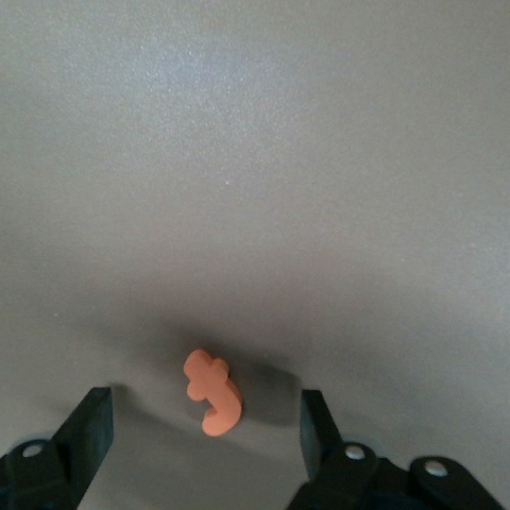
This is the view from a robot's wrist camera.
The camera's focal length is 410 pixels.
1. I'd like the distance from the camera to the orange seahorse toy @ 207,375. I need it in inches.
5.9 inches
